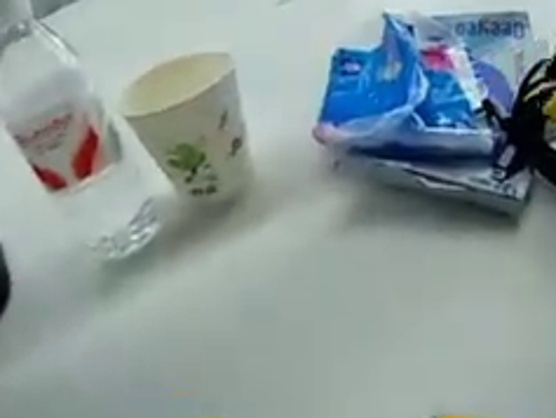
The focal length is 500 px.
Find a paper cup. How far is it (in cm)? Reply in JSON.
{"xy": [188, 123], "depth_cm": 25.8}
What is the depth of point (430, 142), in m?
0.263
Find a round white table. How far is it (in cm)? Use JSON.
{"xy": [268, 351], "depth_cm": 22.4}
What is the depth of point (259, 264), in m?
0.265
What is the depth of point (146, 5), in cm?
71.4
